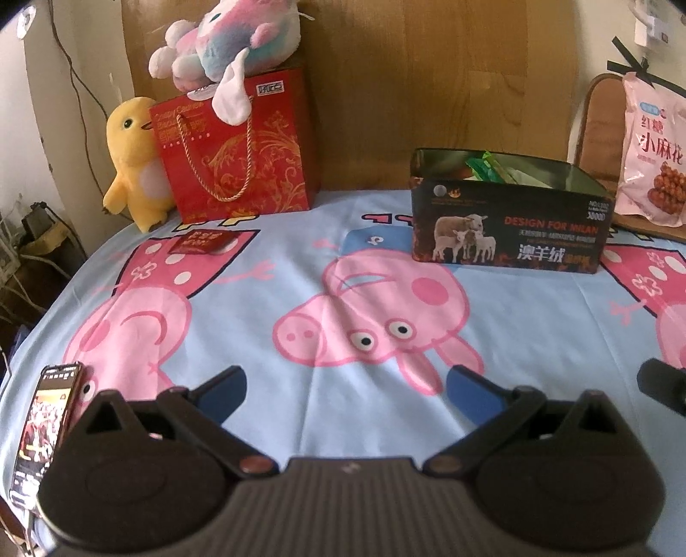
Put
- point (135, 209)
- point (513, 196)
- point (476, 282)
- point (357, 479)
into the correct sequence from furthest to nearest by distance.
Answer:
point (135, 209) → point (476, 282) → point (513, 196) → point (357, 479)

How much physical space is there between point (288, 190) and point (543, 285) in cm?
32.3

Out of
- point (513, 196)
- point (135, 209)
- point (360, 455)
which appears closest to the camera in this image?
point (360, 455)

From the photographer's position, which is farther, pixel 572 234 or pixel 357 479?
pixel 572 234

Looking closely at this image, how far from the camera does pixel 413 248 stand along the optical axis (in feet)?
0.963

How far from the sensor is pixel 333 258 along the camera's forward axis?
12.40 inches

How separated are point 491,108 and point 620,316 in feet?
1.120

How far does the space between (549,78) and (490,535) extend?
1.727 feet

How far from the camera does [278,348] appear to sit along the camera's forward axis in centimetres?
23.0

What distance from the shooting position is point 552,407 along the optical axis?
0.078 m

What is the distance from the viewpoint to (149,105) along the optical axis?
1.099 feet

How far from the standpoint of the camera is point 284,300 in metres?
0.270

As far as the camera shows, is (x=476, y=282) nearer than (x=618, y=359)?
No

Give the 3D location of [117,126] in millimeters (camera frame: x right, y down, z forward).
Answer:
(-343, -248, 326)

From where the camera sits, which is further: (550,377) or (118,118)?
(118,118)

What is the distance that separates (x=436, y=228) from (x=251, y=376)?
0.639 feet

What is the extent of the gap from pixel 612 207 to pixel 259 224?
40.1cm

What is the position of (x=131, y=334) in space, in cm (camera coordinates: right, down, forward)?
(-21.1, 3.8, 25.2)

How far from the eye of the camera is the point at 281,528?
4.1 centimetres

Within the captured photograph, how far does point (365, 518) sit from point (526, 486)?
3.2 centimetres

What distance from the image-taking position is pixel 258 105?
1.054 feet

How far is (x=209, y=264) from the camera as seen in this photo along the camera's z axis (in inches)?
13.01

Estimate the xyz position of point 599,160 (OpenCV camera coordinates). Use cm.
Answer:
(41.2, -22.3, 37.6)
